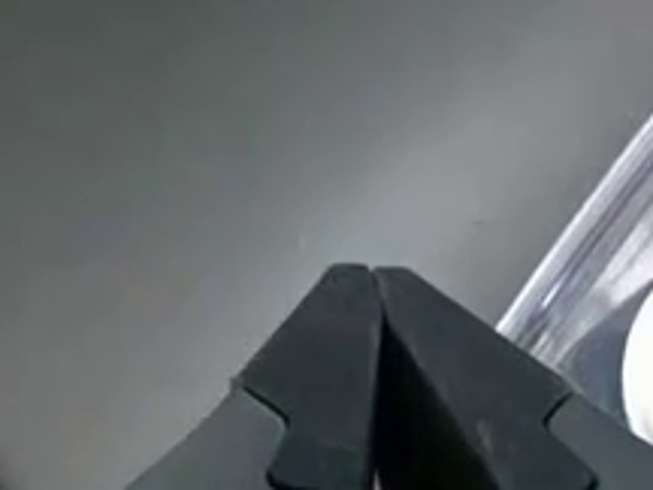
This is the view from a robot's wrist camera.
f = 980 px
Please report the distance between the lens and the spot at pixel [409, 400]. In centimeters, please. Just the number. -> 9
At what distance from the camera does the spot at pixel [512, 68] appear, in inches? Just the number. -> 13
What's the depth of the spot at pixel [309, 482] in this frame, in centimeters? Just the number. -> 6
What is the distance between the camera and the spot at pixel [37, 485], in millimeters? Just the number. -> 320
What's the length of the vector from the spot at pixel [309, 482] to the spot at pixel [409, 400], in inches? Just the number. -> 1
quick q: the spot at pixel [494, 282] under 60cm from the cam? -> Yes
